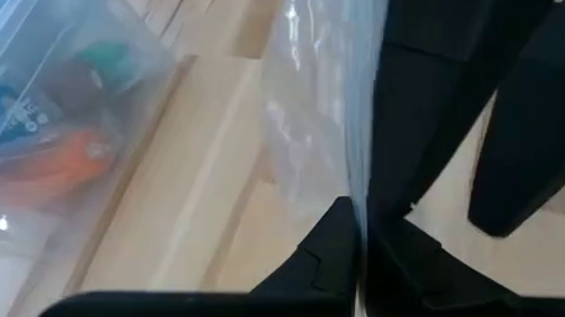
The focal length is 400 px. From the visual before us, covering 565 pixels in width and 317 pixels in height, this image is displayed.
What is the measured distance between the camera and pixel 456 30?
0.077 metres

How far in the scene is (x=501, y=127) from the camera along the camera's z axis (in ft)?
0.389

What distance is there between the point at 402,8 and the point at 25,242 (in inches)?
13.91

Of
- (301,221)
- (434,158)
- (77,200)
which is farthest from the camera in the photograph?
(77,200)

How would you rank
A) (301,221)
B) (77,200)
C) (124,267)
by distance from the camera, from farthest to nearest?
(77,200)
(124,267)
(301,221)

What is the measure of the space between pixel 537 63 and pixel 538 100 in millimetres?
12

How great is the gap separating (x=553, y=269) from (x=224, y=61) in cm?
30.5

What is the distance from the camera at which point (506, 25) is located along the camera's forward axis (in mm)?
71

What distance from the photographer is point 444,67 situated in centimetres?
8.0

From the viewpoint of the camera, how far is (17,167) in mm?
300

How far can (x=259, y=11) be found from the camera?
0.389m

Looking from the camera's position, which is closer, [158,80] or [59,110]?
[59,110]

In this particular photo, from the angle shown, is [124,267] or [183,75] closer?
[124,267]

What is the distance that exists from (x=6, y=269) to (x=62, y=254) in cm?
5.8

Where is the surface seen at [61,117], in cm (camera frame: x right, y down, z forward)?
(-17.4, -3.2, 32.4)

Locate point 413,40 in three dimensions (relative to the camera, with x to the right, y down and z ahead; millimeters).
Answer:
(29, -26, 87)

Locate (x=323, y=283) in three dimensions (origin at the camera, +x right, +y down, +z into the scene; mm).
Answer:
(6, 19, 62)

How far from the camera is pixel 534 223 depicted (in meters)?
0.232

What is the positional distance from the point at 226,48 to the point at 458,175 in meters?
0.241

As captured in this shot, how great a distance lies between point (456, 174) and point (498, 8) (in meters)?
0.209

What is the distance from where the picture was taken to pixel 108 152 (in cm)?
35.6

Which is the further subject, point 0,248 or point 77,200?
point 77,200

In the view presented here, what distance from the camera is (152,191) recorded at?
34.4cm
